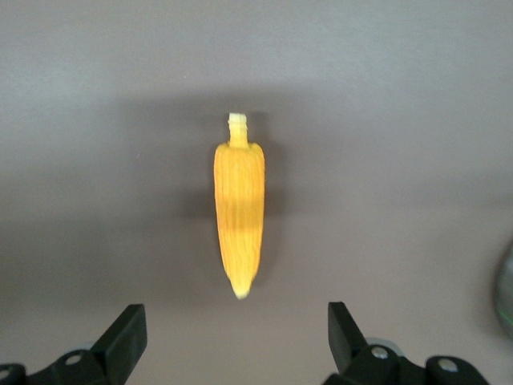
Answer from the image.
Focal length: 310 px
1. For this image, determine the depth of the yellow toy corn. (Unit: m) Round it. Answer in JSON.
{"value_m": 0.30}
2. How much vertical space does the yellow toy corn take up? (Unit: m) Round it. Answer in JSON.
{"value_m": 0.04}
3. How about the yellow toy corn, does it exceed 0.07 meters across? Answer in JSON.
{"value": false}
